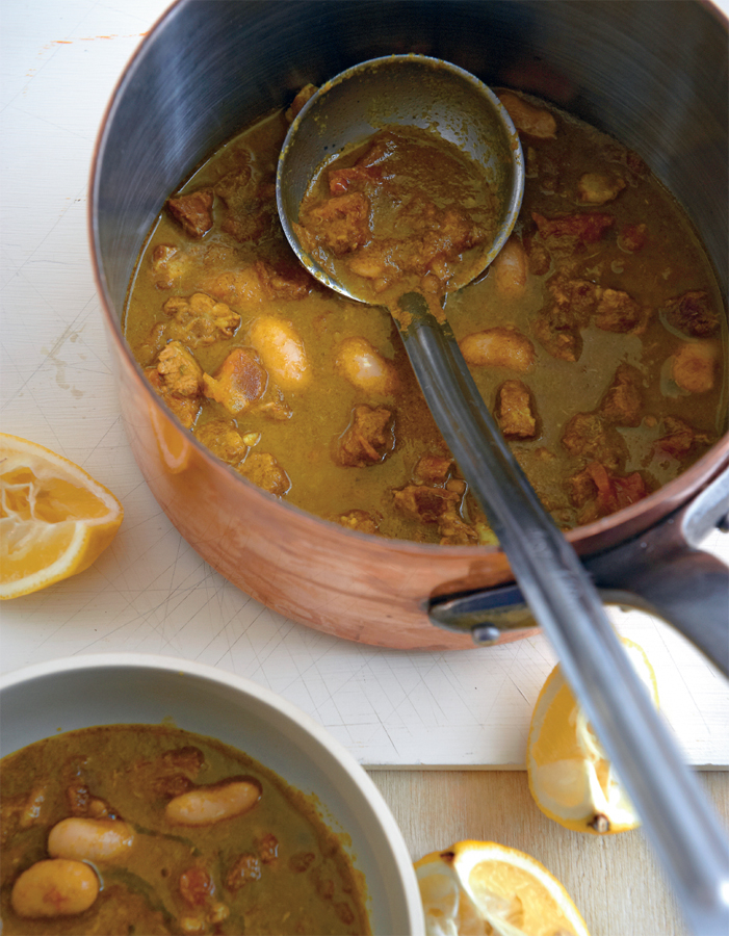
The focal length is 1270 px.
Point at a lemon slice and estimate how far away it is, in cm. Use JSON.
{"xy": [578, 758], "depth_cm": 38.2}
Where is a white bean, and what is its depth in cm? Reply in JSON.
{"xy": [212, 803], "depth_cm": 38.5}
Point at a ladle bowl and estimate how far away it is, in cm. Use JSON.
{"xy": [407, 107], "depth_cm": 45.0}
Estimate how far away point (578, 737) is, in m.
0.383
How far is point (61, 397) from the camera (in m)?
0.418
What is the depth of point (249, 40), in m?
0.417
